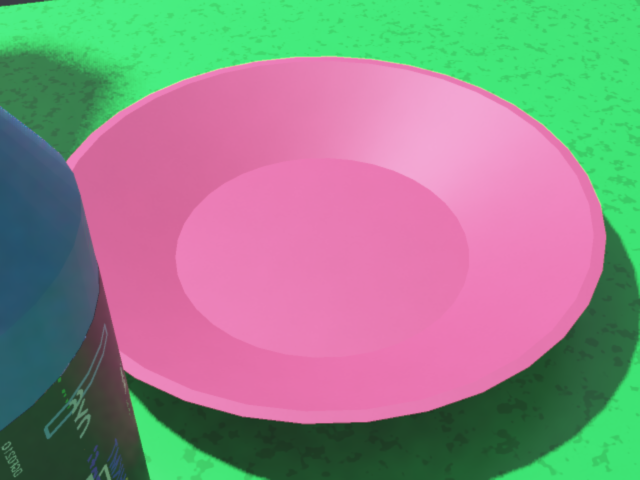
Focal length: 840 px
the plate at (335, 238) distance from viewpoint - 23.7 cm
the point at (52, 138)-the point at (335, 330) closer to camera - The point at (335, 330)
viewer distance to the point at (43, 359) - 10.1 cm
